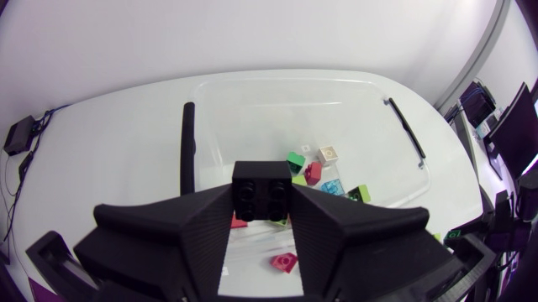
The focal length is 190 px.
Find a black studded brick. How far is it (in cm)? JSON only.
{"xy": [261, 189], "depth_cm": 9.8}
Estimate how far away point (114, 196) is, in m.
0.27
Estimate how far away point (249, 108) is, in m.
0.25
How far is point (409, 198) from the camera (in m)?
0.15
